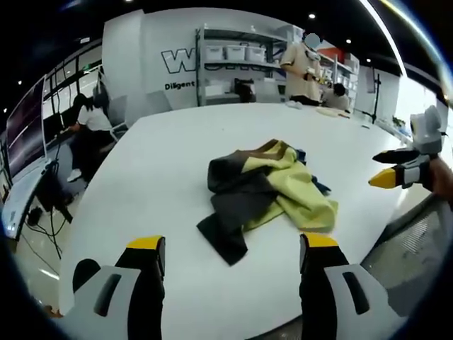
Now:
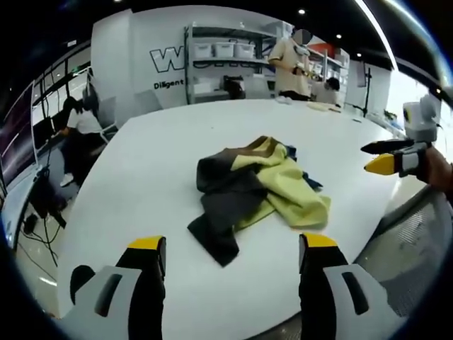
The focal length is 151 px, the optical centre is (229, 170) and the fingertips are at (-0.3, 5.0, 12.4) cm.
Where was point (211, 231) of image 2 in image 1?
[222, 231]
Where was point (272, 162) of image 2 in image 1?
[282, 165]
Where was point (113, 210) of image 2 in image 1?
[121, 208]
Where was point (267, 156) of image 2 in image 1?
[277, 159]
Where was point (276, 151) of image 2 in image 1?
[286, 155]
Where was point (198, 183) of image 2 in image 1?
[209, 183]
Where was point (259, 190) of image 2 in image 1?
[270, 192]
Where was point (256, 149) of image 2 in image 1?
[267, 151]
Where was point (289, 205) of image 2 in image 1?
[297, 208]
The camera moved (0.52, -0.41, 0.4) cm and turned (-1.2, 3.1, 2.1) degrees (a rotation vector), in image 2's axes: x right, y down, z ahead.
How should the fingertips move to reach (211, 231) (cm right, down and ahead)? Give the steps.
In image 1: (222, 231)
Lens distortion: small
Corrected for the turn = (222, 231) rotated by (1.2, -3.1, -2.1) degrees = (216, 228)
Parallax in x = 216 - 211 = 5 px, too small to triangulate
Estimated depth ~ 20.7 cm
Right of the camera ~ -2.7 cm
Down from the camera ~ 9.1 cm
From the fingertips = (right, down, depth) - fingertips = (-2.7, 9.1, 20.7) - (-0.3, 5.0, 12.4) = (-2.4, 4.1, 8.3) cm
Between the fingers? no
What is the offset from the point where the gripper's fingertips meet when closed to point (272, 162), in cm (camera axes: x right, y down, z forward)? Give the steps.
In image 1: (282, 165)
Lens distortion: small
Corrected for the turn = (282, 165) rotated by (1.2, -3.1, -2.1) degrees = (273, 160)
Parallax in y = 160 - 162 = -2 px, too small to triangulate
Estimated depth ~ 31.3 cm
Right of the camera ~ 9.2 cm
Down from the camera ~ -1.6 cm
From the fingertips = (right, down, depth) - fingertips = (9.2, -1.6, 31.3) - (-0.3, 5.0, 12.4) = (9.5, -6.6, 18.9) cm
Between the fingers? no
